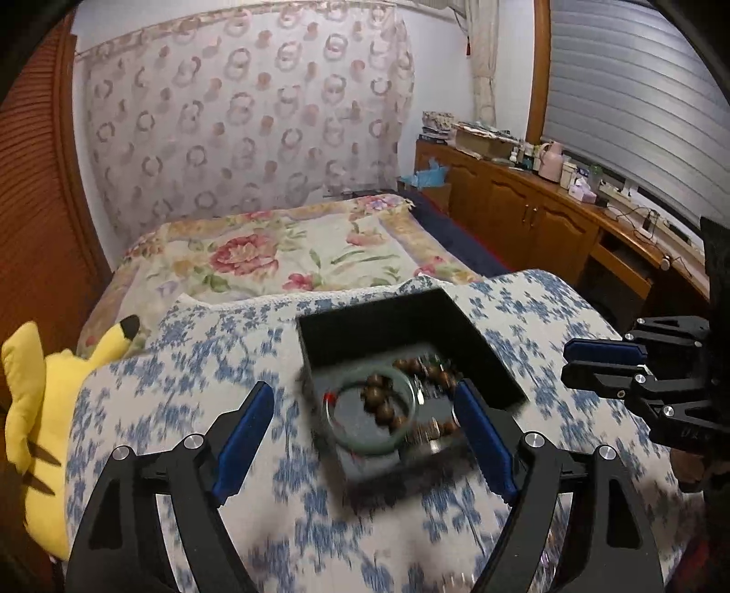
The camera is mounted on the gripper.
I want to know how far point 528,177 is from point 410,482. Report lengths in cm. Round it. 159 cm.
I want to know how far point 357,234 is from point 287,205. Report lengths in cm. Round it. 108 cm.
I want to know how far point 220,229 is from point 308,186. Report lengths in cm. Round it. 98 cm.
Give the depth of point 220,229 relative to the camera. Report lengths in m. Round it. 1.06 m.
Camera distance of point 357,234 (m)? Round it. 1.05 m.
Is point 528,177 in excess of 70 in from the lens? No.
